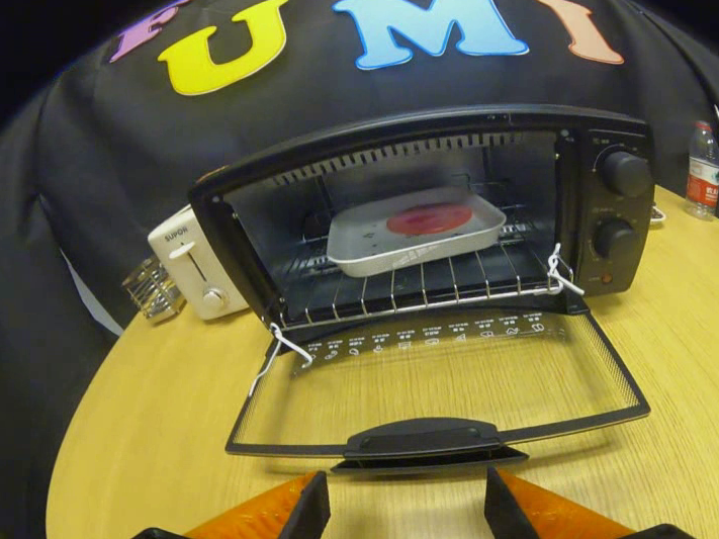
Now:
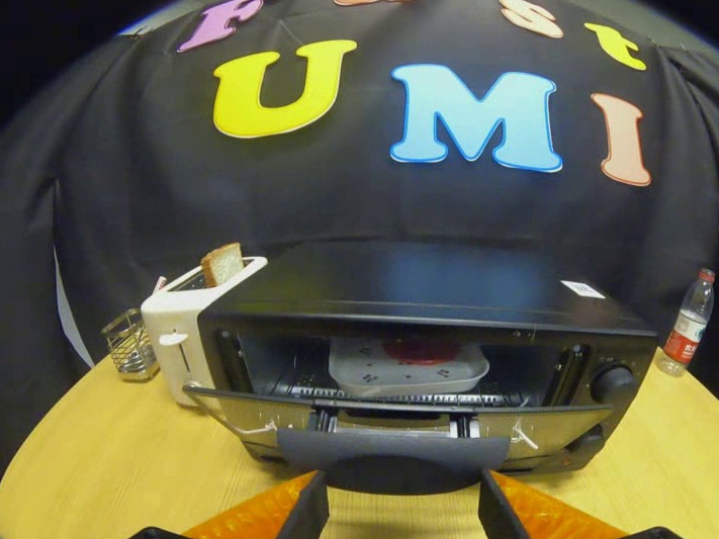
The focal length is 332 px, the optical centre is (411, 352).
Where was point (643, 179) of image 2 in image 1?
[616, 59]
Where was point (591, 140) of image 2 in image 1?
[549, 29]
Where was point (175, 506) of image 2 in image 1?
[203, 420]
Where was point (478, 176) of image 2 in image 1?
[450, 68]
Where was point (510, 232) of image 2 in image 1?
hidden
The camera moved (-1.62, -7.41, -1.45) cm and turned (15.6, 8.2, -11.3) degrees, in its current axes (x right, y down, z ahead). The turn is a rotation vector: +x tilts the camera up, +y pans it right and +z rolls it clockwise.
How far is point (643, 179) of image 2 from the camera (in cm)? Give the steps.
Match in image 1: (616, 59)
Lens distortion: too large to triangulate
Depth ≈ 57.3 cm
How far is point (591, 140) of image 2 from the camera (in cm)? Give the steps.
Match in image 1: (549, 29)
Lens distortion: too large to triangulate
Depth ≈ 52.7 cm
